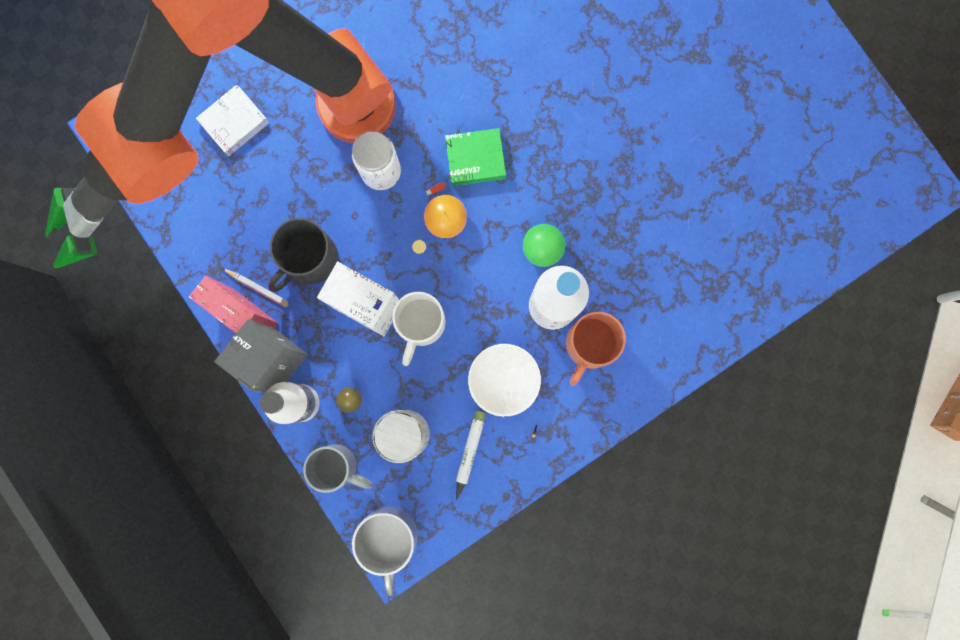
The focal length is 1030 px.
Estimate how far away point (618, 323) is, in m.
1.542
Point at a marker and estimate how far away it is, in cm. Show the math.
Position in the image: (469, 451)
Edges: (456, 499), (480, 412)
Size in pixels = √((480 − 456)² + (499 − 412)²) = 90 px
True size ≈ 14.0 cm
Depth = focal length × true size / size in pixels = 1030 × 14.0 / 90 = 160.2 cm
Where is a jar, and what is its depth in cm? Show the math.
Position in the image: (376, 160)
Edges: (357, 169), (395, 151)
Size in pixels = √((395 − 357)² + (169 − 151)²) = 42 px
True size ≈ 6.2 cm
Depth = focal length × true size / size in pixels = 1030 × 6.2 / 42 = 152.0 cm
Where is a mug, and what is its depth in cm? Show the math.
Position in the image: (385, 543)
Edges: (354, 533), (409, 559)
Size in pixels = √((409 − 354)² + (559 − 533)²) = 61 px
True size ≈ 9.6 cm
Depth = focal length × true size / size in pixels = 1030 × 9.6 / 61 = 162.1 cm
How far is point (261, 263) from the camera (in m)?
1.645
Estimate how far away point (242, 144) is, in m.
1.657
